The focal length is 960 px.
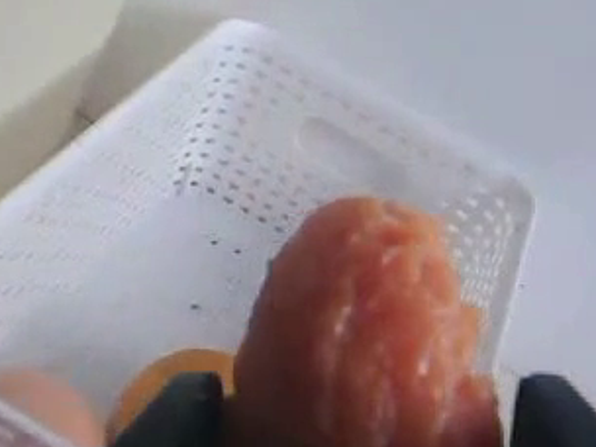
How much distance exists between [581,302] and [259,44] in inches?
6.88

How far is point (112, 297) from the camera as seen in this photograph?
0.371 m

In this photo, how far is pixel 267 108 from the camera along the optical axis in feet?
1.322

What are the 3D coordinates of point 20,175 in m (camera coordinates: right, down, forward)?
(-0.106, -0.019, 0.380)

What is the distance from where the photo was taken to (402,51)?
38.0 centimetres

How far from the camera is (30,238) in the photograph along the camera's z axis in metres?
0.292

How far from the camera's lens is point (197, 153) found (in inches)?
16.54

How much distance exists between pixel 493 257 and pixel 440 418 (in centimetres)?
27.5

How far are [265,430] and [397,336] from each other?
1.7 centimetres

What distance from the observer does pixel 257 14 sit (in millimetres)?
393

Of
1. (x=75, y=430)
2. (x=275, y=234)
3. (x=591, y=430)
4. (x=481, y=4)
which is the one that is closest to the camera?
(x=591, y=430)

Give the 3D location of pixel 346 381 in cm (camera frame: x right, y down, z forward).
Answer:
(0.5, 1.6, 10.0)

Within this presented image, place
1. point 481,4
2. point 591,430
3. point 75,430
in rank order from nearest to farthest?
point 591,430
point 75,430
point 481,4

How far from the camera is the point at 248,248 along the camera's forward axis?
42.0 centimetres

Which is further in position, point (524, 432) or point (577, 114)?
point (577, 114)

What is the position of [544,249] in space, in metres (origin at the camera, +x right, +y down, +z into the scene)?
(0.104, 0.011, 0.403)

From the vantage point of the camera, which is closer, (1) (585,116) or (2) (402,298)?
(2) (402,298)

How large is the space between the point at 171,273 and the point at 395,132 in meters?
0.106

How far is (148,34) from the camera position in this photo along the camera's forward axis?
0.416m

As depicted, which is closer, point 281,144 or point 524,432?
point 524,432

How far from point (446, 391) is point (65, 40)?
249mm

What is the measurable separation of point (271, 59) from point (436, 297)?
29.5 cm

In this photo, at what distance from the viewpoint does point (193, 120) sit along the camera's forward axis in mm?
401
